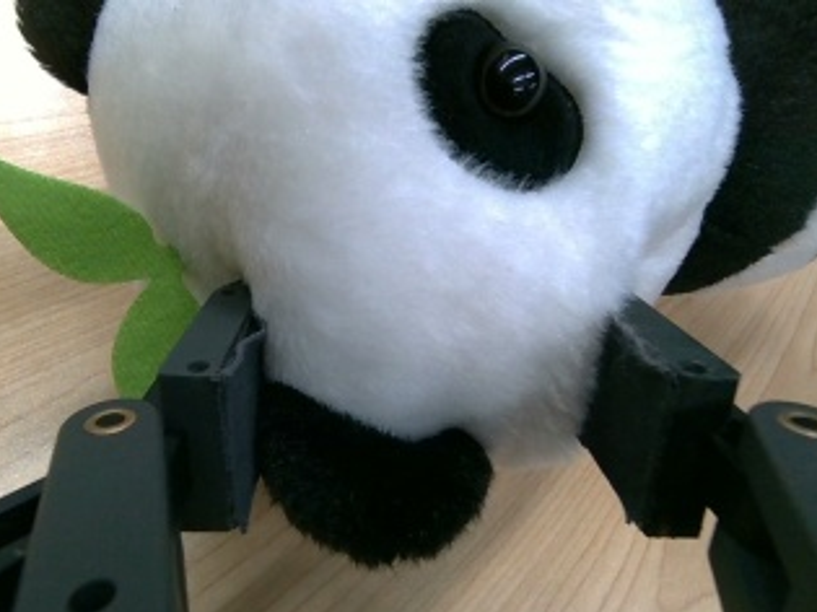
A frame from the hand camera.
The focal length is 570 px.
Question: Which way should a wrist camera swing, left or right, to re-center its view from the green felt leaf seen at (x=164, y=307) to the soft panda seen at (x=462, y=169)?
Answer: right

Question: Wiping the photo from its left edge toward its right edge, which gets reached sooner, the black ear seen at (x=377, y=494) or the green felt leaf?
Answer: the green felt leaf

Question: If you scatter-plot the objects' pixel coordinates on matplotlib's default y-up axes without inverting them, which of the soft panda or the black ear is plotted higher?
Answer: the black ear

